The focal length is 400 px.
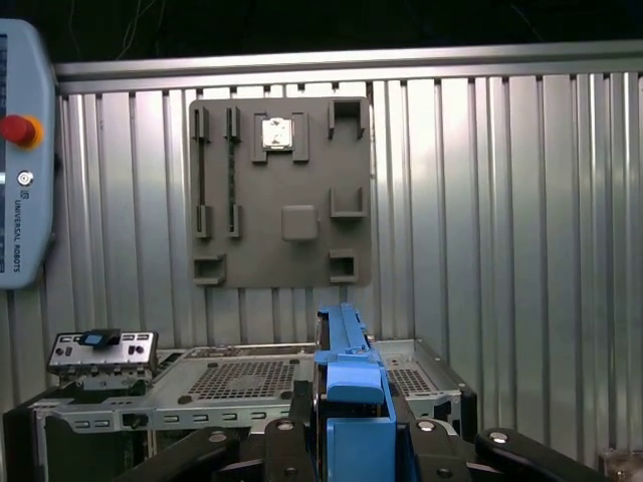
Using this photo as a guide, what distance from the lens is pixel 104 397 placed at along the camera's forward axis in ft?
1.067

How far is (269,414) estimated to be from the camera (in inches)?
11.65

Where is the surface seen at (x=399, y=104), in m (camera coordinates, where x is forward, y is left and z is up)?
(0.463, -0.091, 0.166)

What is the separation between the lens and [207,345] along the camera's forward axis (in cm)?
47.0

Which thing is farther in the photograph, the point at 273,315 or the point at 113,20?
the point at 113,20

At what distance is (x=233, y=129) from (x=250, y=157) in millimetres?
36

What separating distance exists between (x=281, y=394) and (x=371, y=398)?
215mm

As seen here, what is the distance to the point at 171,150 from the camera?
46.6 centimetres

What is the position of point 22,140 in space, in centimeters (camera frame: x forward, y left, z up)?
(41.8, 31.8, 11.3)

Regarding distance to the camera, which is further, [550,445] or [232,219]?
[550,445]

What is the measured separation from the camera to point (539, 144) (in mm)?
465

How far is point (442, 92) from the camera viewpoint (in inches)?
18.22

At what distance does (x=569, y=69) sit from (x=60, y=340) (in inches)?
23.81

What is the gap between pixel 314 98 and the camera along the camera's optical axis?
1.489 ft

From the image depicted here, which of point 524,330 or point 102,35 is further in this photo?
point 102,35

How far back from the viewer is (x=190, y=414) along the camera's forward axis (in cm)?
29.7

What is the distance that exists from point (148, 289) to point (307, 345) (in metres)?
0.201
